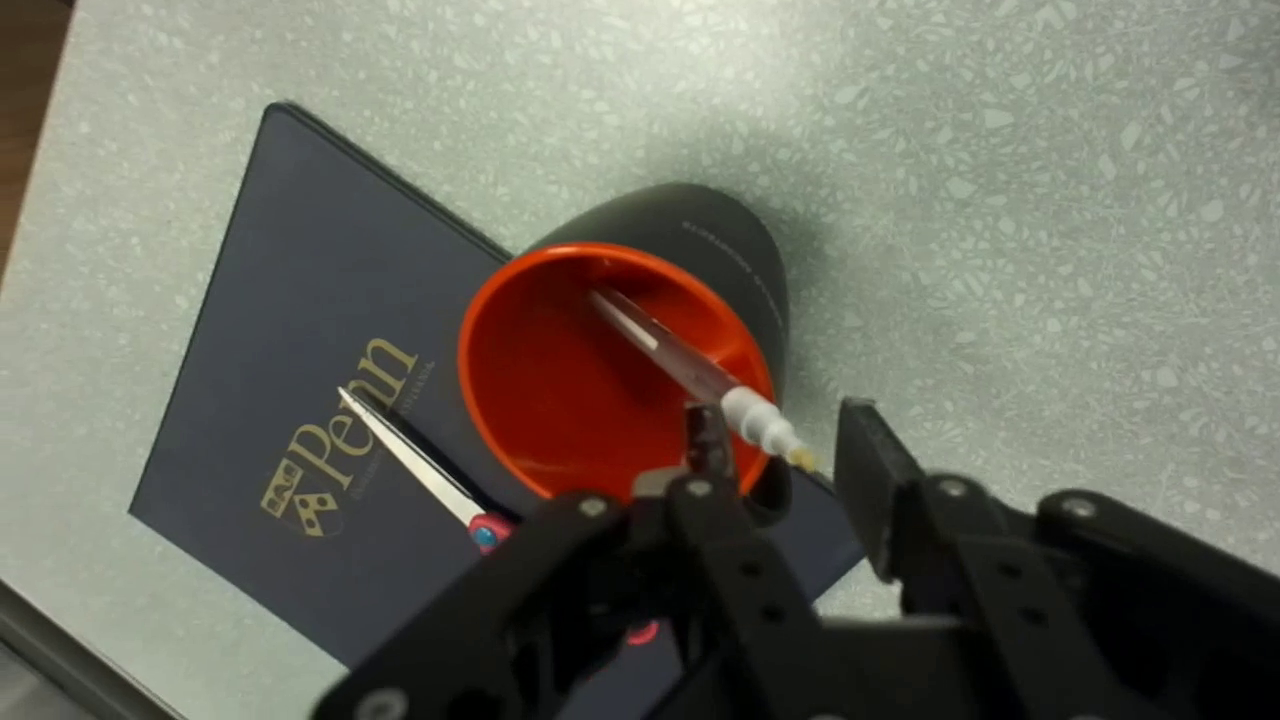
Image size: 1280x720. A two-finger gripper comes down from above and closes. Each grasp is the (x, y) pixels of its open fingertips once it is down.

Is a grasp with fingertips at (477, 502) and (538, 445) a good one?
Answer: No

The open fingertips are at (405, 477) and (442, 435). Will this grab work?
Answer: Yes

